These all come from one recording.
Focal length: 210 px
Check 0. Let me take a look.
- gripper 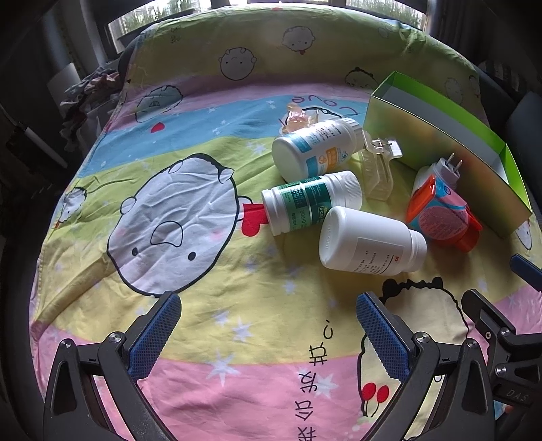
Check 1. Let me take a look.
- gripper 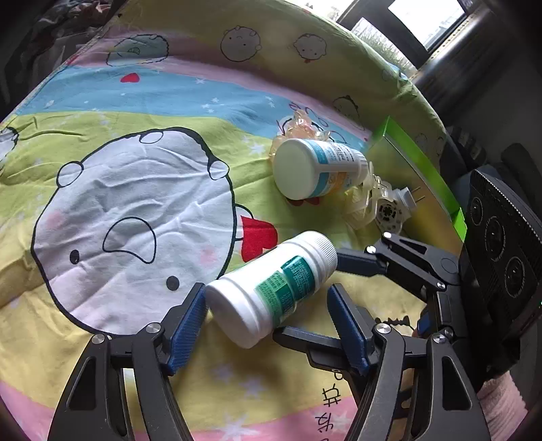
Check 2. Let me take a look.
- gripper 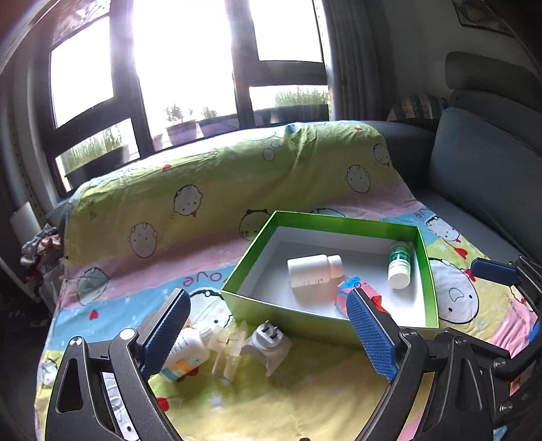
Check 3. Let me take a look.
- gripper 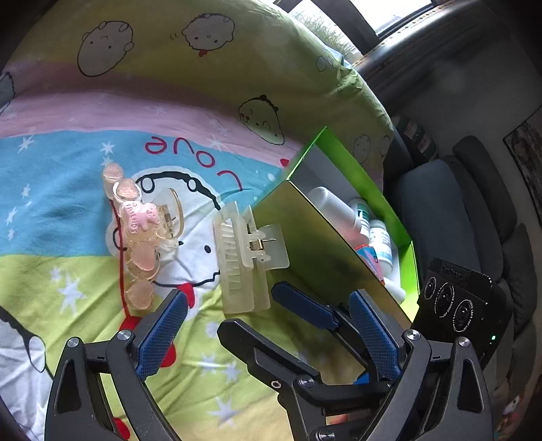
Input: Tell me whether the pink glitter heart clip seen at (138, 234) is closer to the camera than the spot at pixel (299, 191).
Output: yes
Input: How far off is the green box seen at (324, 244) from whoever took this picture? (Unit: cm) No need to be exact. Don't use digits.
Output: seventeen centimetres
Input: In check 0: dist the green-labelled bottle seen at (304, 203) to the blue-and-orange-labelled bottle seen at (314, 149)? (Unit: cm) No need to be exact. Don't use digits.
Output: six centimetres
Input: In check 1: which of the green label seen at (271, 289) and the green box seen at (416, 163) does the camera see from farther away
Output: the green box
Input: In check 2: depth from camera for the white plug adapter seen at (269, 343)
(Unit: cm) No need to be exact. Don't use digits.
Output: twenty-one centimetres
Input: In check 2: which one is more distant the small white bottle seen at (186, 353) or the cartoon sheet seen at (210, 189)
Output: the cartoon sheet
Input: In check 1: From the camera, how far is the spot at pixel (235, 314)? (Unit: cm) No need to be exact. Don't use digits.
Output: nine centimetres
